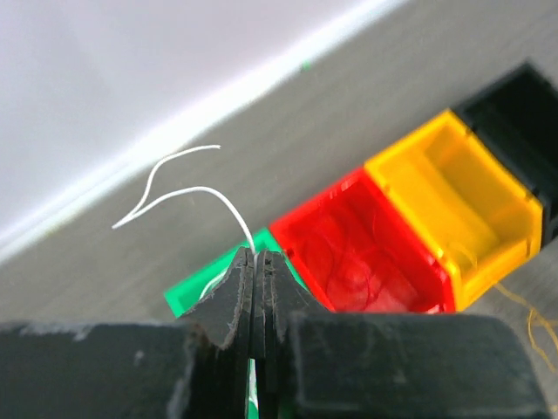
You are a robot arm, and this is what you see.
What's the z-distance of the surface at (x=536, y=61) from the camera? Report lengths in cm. 53.4 centimeters
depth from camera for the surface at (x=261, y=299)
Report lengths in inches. 3.6 inches
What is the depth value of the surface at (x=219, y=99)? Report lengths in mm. 514 millimeters
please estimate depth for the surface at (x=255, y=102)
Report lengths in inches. 20.4 inches
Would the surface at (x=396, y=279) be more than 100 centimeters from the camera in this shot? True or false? false
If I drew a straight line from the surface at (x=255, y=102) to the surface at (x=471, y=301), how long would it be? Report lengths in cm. 35.8 centimeters
